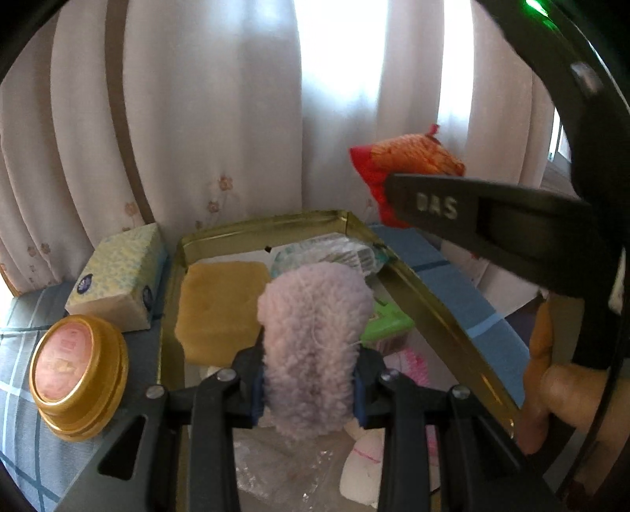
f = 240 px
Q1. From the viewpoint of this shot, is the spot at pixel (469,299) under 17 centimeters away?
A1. No

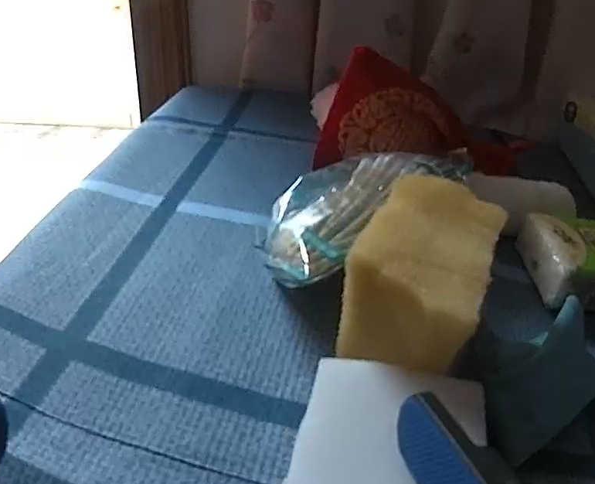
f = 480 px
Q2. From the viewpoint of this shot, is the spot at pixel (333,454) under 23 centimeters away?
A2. Yes

